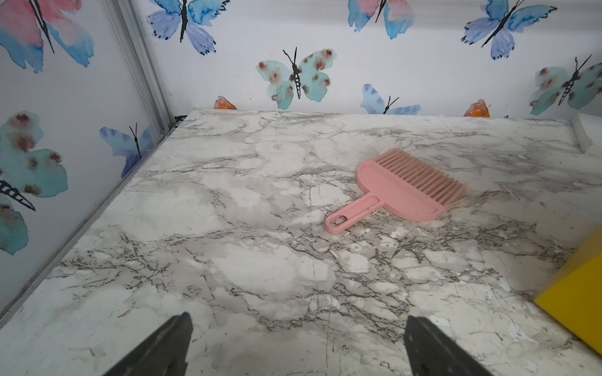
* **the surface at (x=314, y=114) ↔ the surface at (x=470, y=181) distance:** 11.3 inches
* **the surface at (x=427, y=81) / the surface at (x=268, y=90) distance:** 12.4 inches
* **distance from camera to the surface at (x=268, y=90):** 18.5 inches
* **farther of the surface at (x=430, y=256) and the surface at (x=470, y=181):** the surface at (x=470, y=181)
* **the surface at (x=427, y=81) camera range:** 18.3 inches
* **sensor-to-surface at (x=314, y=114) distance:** 18.6 inches
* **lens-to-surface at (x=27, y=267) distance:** 10.2 inches
